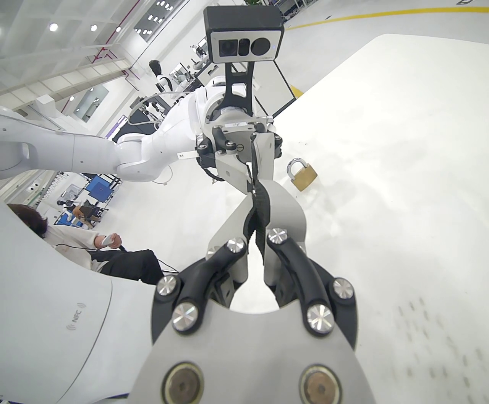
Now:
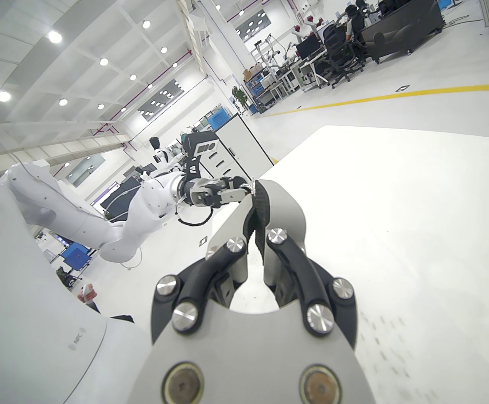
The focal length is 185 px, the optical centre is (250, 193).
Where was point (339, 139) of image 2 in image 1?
[414, 54]
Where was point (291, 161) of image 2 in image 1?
[333, 87]
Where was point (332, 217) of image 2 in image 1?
[410, 179]
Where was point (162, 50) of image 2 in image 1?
out of view
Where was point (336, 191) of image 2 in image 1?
[415, 136]
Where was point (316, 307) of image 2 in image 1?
on the gripper
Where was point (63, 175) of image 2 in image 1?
[70, 110]
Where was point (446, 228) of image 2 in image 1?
out of view
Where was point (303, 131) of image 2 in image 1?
[335, 49]
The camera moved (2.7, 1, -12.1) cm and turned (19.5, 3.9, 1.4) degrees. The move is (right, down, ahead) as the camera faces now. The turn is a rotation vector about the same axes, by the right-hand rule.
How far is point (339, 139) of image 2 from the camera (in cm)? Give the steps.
In image 1: (414, 54)
Lens distortion: too large to triangulate
Depth by eye ≈ 57.5 cm
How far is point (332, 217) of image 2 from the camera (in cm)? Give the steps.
In image 1: (410, 179)
Lens distortion: small
Without the rotation = (410, 179) rotated by (-19.5, -3.9, -1.4) degrees = (394, 238)
Disparity in x = 394 - 332 = 62 px
Pixels from centre = 394 - 250 = 144 px
Depth = (focal length * move right - pixels from centre * move ahead) / disparity = (185 * 2.7 - 144 * (-12.1)) / 62 = (499.5 - (-1742.4)) / 62 = 2241.9 / 62 = 36.2 cm
